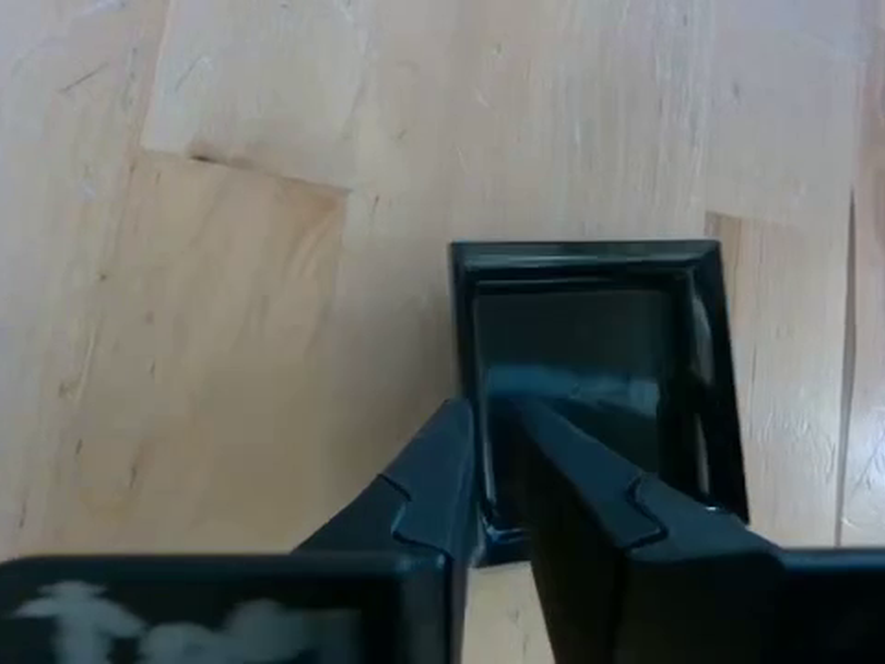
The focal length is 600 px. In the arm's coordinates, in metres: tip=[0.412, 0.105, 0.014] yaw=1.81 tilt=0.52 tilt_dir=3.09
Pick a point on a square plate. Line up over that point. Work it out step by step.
Square plate: at (600, 360)
Spot straight below the gripper: (480, 426)
Gap right in the picture ≈ 0.023 m
Gap up in the picture ≈ 0.014 m
Picture right, in the arm's axes = (cos(yaw), sin(yaw)) = (cos(1.81), sin(1.81)) = (-0.237, 0.972)
Picture up, in the arm's axes = (-sin(yaw), cos(yaw)) = (-0.972, -0.237)
Move = gap right × picture right + gap up × picture up = 0.023 × (-0.237, 0.972) + 0.014 × (-0.972, -0.237) = (-0.019, 0.019) m
New position = tip + move = (0.412, 0.105) + (-0.019, 0.019) = (0.393, 0.124) m
Distance to move = √((-0.019)² + 0.019²) = 0.027 m
Lined up already (within 0.02 m)? 0.027 ≥ 0.02, so no
